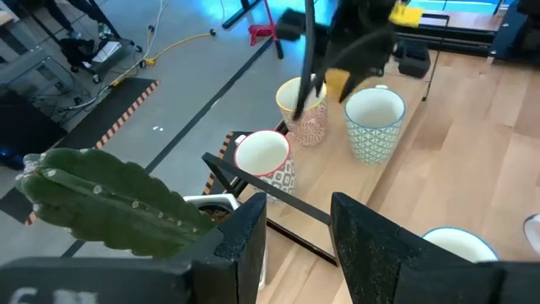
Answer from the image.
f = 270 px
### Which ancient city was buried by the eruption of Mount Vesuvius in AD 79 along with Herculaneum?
Pompeii was buried by that eruption.

### Which sits in front relative to the camera, point (x=31, y=226) or point (x=216, y=30)? Use a full sentence.
Of point (x=31, y=226) and point (x=216, y=30), the shallower in depth is point (x=31, y=226).

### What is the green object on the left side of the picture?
It is a cactus.

### Could you check if point (x=198, y=185) is closer to the camera than 3 m? (yes/no)
yes

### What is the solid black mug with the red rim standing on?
The mug with the red rim isn't solid black; it is white inside with a grey and white pattern outside.

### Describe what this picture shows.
A gripper's dark jaws are in front of a potted cactus and several patterned mugs, some on a wooden shelf, with another robot arm or gripper reaching in above and a grey floor with cables behind.

### Depth reading at the cactus located at (x=110, y=198)? Give it in m. Use a full sentence.
The depth of the cactus located at (x=110, y=198) is 0.2 m.

### i need the depth for point (x=175, y=60)
Give it in m. Use a full sentence.
The camera depth at point (x=175, y=60) is 2.8 m.

